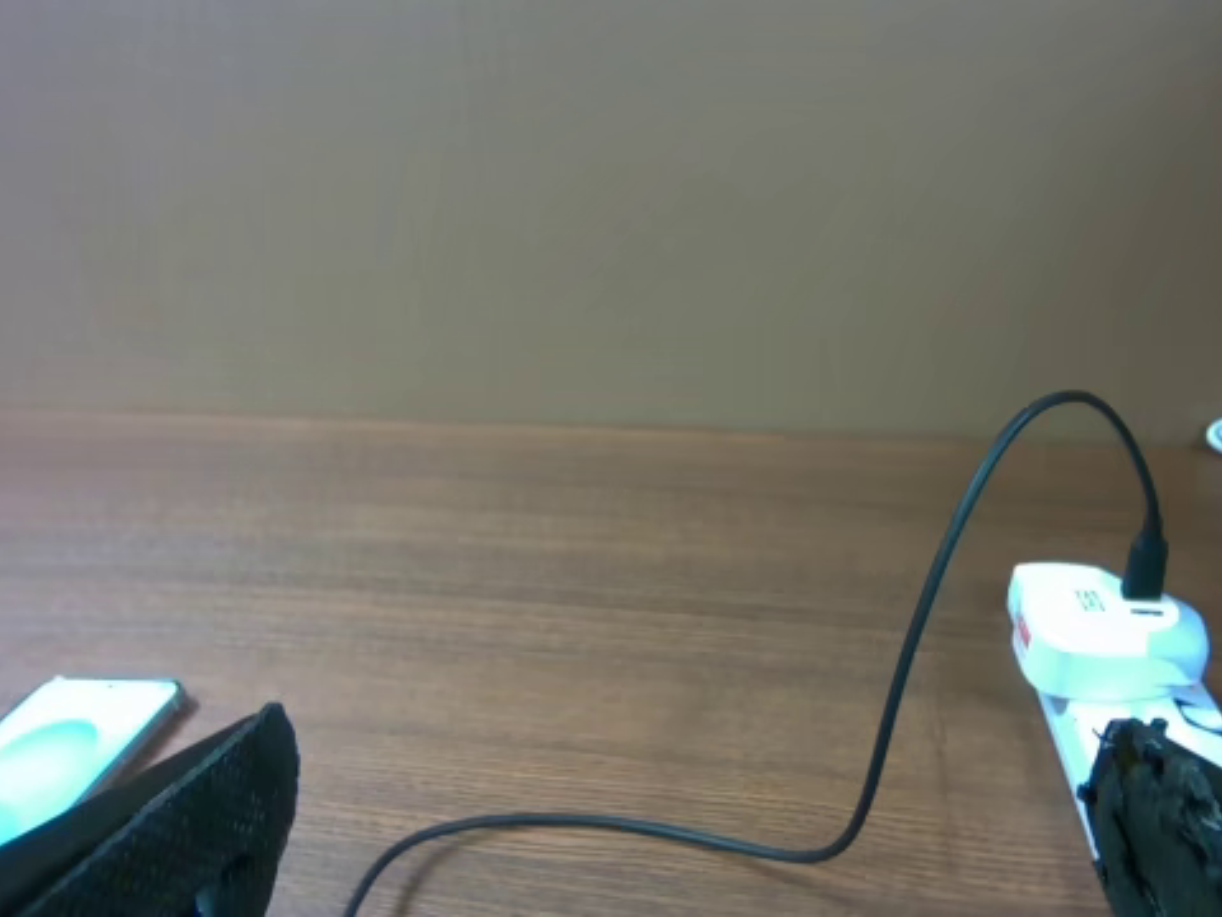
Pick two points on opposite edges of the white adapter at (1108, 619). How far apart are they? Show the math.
Real size ≈ 5.2 cm
Opposite edges: (1108, 574), (1108, 699)
Size in the image = 699 - 574 = 125 px
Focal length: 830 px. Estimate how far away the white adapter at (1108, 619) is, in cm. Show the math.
Distance = focal length * real size / size in the image = 830 * 5.2 / 125 = 34.5 cm
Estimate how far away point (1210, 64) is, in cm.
50.5
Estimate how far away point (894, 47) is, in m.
0.516
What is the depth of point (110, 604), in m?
0.442
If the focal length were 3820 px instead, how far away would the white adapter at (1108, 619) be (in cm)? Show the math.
Distance = focal length * real size / size in the image = 3820 * 5.2 / 125 = 158.9 cm
